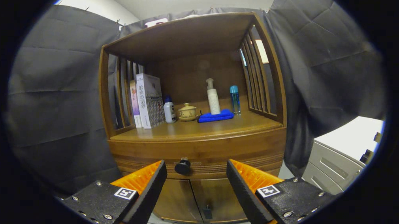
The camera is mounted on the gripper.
Question: At what distance from the camera does the wooden cabinet at (197, 145) appear?
[A] 58.6 cm [B] 30.9 cm
Answer: [B] 30.9 cm

Question: I wonder if the folded blue cloth at (215, 116) is further away from the camera than the countertop at (194, 128).
[A] Yes [B] No
Answer: [A] Yes

Question: Give me the difference in range between the tall white pump bottle at (212, 97) and point (263, 154), the first being farther.
[A] 66.4 cm [B] 26.6 cm [C] 42.0 cm
Answer: [B] 26.6 cm

